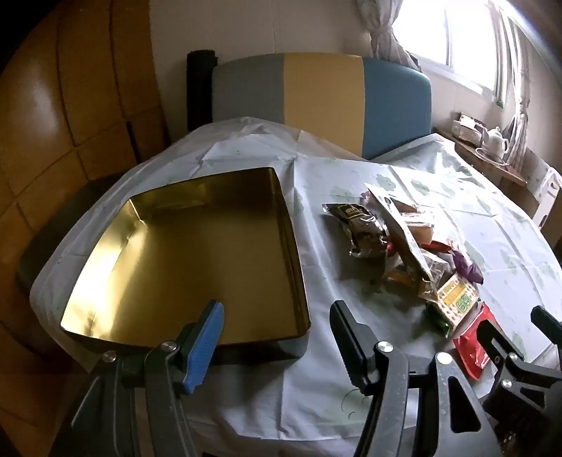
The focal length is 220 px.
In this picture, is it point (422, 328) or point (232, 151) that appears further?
point (232, 151)

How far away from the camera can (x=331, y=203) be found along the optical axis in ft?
1.113

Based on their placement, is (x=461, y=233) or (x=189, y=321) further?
(x=461, y=233)

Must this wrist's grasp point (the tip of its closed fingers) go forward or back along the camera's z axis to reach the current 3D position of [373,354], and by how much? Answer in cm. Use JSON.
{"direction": "back", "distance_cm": 6.1}

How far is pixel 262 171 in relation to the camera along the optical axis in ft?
1.073

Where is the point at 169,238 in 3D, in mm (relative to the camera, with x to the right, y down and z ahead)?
(-162, -10, 300)

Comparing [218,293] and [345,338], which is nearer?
[345,338]

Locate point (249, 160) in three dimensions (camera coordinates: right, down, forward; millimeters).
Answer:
(-63, -202, 483)

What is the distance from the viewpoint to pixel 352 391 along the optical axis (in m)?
0.144

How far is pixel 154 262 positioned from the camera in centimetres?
26.7

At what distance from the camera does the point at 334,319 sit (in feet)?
0.339

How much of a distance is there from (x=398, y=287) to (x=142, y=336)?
296 millimetres

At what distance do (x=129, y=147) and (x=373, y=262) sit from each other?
50.46 inches

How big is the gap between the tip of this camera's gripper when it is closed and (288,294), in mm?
94

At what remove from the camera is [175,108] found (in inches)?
43.86

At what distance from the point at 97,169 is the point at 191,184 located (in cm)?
85.3

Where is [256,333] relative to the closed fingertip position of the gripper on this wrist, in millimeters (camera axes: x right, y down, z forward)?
(-19, 49, 63)

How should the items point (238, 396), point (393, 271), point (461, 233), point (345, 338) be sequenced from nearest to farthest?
point (345, 338) → point (238, 396) → point (393, 271) → point (461, 233)

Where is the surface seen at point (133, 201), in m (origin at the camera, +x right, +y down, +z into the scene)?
(-0.260, -0.080, 0.326)

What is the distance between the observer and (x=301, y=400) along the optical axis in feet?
0.473

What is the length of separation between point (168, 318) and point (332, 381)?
0.584 ft

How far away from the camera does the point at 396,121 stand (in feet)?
2.524

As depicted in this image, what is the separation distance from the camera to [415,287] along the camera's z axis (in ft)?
0.657

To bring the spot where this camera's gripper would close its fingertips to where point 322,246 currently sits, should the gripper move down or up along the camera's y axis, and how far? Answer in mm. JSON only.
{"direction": "up", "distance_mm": 34}

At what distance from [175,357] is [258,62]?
1.134 metres

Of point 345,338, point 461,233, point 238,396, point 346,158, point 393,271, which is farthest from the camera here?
point 346,158

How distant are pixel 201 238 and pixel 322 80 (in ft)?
2.973
